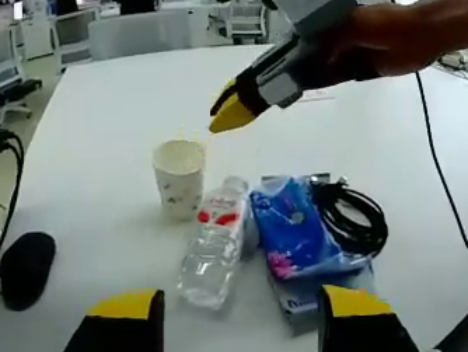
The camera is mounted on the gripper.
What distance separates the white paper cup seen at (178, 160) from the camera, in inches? 14.4 in from the camera.
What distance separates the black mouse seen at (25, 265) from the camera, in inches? 9.7 in from the camera.
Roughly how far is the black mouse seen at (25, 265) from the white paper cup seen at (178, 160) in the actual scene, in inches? I'd say 9.0 in.
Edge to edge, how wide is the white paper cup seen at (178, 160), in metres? I'd say 0.053 m.
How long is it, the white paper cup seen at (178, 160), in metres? Somewhere around 0.097 m.
